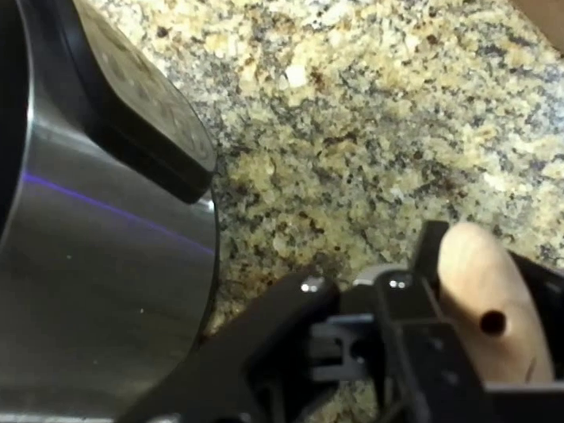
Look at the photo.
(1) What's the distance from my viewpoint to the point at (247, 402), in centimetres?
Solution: 9.8 cm.
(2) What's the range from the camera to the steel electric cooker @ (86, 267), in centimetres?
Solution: 21.0 cm.
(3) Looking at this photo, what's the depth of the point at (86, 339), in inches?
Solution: 8.8 in.
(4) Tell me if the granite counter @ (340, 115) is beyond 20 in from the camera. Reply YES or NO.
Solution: NO.
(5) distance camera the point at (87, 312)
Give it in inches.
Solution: 8.6 in.
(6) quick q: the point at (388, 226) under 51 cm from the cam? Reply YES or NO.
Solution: YES.
